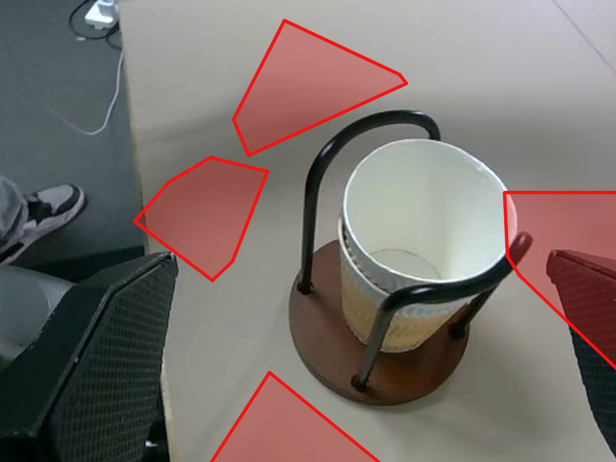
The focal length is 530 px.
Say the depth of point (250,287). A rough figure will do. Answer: Approximately 13in.
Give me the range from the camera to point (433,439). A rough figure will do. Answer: Approximately 11in.
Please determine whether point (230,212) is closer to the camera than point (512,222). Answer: No.
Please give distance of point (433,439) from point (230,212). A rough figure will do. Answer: Approximately 7in.
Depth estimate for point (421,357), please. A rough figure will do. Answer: Approximately 12in.
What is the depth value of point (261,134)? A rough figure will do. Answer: Approximately 15in.
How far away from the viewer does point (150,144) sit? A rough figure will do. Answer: Approximately 15in.
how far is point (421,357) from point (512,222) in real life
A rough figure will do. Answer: Approximately 5in.
